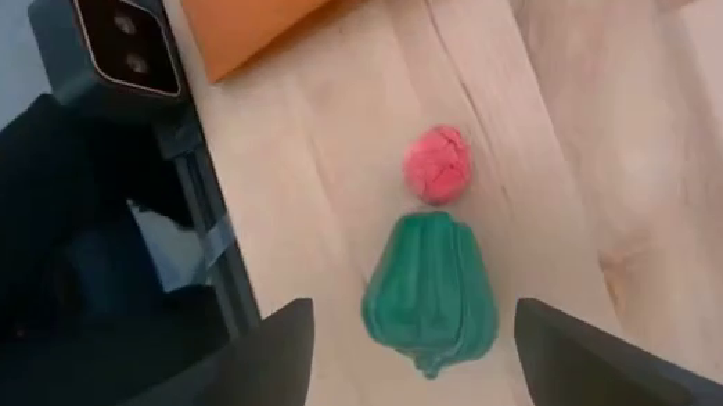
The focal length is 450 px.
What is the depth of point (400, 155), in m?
0.192
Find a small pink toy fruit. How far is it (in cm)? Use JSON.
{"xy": [436, 165], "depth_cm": 17.2}
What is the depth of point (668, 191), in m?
0.163
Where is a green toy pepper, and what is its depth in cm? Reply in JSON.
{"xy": [431, 298], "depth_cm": 15.1}
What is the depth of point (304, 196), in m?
0.207
